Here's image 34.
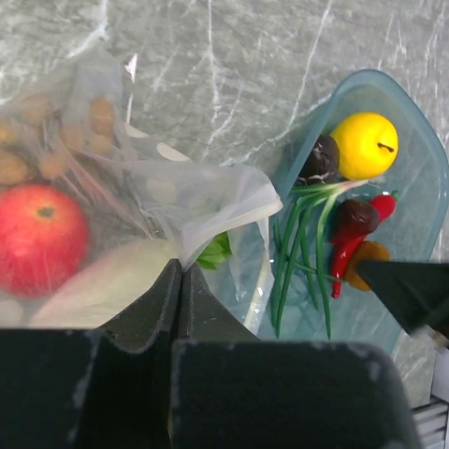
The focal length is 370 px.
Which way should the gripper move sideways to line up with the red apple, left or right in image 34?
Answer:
Left
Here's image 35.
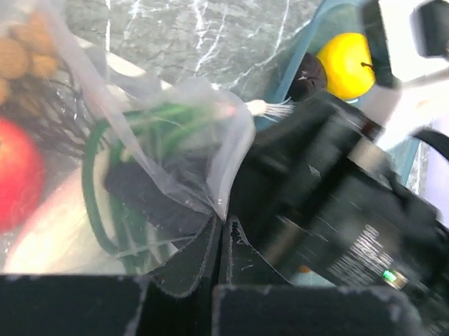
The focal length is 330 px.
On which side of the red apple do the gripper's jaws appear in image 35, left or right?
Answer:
Right
